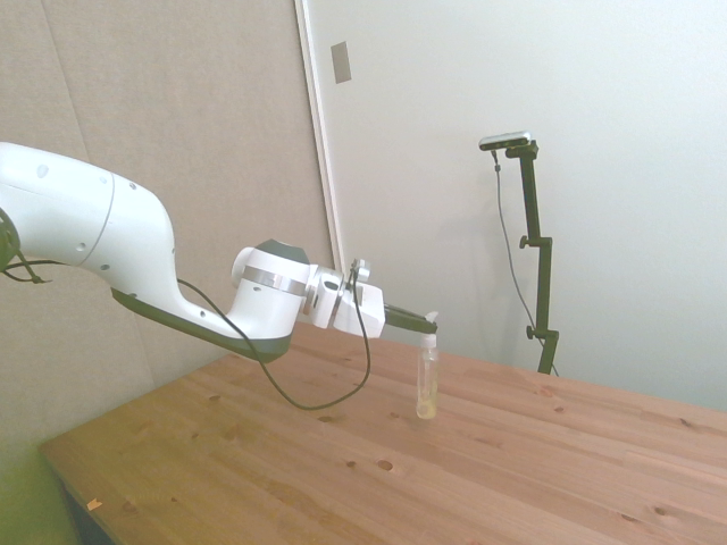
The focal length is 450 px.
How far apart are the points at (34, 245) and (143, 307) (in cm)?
12.5
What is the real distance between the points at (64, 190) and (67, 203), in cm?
1.3
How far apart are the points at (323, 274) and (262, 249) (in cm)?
12.8
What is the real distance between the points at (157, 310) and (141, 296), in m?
0.03
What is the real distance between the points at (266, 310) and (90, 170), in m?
0.27
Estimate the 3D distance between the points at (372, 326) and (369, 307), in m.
0.04
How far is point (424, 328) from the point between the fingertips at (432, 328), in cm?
1.8
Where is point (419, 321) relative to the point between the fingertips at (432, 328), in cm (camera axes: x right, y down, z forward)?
-2.3, -1.3, -1.5
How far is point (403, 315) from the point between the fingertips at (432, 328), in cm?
6.0
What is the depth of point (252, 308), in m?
0.62
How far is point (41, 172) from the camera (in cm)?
41.5
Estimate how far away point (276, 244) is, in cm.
64.5
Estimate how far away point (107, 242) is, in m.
0.46
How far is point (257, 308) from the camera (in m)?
0.62
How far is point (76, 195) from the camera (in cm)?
43.1
